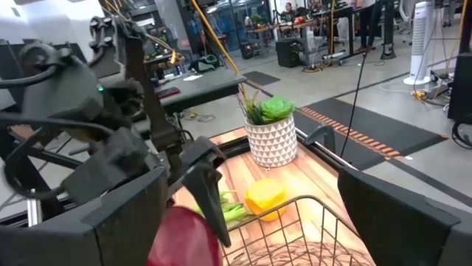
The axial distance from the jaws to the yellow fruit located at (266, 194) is 29.7 cm.
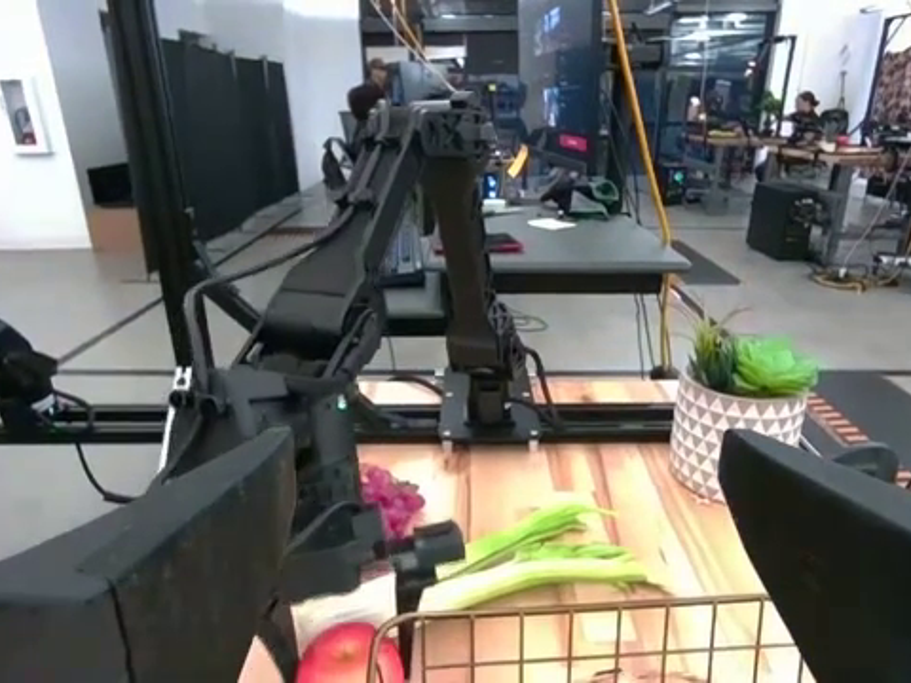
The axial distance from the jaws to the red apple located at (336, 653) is 21.0 cm.
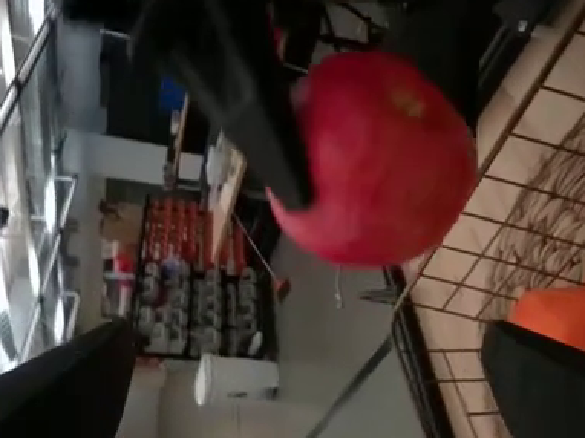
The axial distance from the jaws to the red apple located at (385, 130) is 5.4 cm.
